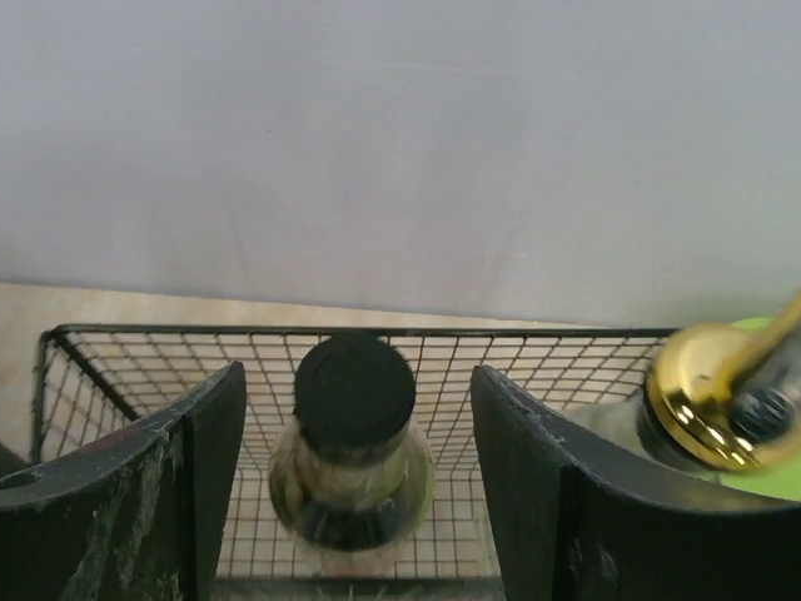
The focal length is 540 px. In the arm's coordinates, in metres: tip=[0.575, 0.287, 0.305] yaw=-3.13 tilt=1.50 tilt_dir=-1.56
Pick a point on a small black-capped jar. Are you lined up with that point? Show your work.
Small black-capped jar: pixel (351, 470)
Spot straight below the gripper: (357, 378)
Error right in the image ≈ -0.002 m
Error up in the image ≈ -0.020 m
Image right, in the arm's axes = (cos(yaw), sin(yaw)) = (cos(-3.13), sin(-3.13)) = (-1.000, -0.012)
Image up, in the arm's axes = (-sin(yaw), cos(yaw)) = (0.012, -1.000)
Move = error right * image right + error up * image up = -0.002 * (-1.000, -0.012) + (-0.020) * (0.012, -1.000) = (0.002, 0.020) m
Goal = tip + move = (0.575, 0.287) + (0.002, 0.020) = (0.577, 0.307) m
Distance to move = sqrt(0.002^2 + 0.020^2) = 0.02010 m
Lined up (within 0.02 m)? 0.02010 >= 0.02, so no
